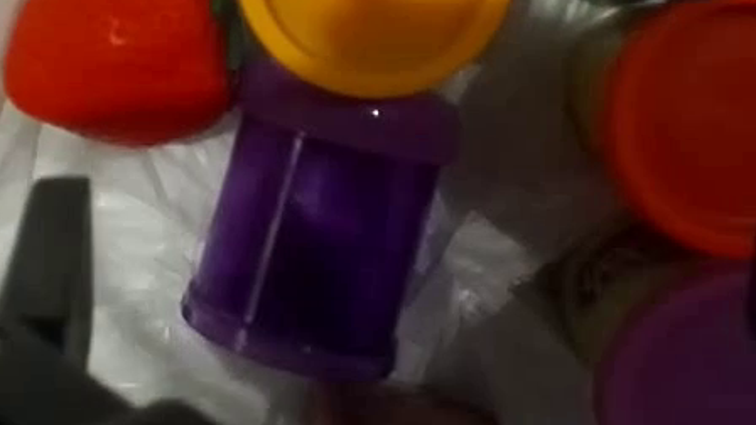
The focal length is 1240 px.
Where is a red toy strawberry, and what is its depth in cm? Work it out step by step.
Pixel: (118, 36)
Opposite edges: (19, 9), (228, 56)
Size in pixels = √((228 − 19)² + (56 − 9)²) = 214 px
Real size ≈ 4.3 cm
Distance from the camera = focal length × real size ÷ size in pixels = 1240 × 4.3 ÷ 214 = 24.9 cm
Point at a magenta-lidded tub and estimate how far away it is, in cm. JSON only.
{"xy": [714, 390], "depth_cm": 23.3}
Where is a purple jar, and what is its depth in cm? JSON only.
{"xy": [311, 247], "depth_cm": 24.4}
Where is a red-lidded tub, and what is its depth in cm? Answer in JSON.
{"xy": [748, 118], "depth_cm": 23.0}
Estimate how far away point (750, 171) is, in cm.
23.1
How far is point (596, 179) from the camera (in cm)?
27.5
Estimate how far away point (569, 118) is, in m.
0.275
